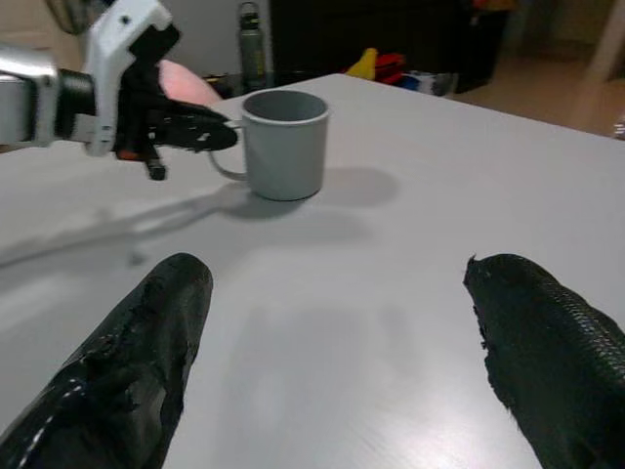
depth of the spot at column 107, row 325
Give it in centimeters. 6.6 cm
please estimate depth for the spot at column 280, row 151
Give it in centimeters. 34.6 cm
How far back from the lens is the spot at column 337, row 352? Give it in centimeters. 23.1 cm
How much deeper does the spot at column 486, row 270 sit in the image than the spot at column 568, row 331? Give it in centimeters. 2.3 cm
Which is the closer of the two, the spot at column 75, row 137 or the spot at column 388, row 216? the spot at column 75, row 137
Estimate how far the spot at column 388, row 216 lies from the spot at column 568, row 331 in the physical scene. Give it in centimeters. 28.1 cm
